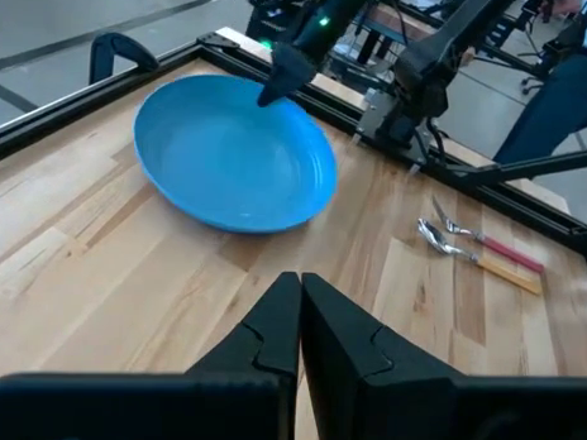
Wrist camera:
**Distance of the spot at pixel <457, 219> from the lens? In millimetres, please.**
approximately 631 millimetres

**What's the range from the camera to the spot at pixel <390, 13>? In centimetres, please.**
approximately 154.8 centimetres

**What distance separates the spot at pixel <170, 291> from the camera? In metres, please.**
approximately 0.367 metres

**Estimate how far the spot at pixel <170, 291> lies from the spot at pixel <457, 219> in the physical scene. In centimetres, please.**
approximately 45.0 centimetres

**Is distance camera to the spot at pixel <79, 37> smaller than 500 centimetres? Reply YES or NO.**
YES

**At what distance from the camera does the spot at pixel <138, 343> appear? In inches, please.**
approximately 12.7 inches

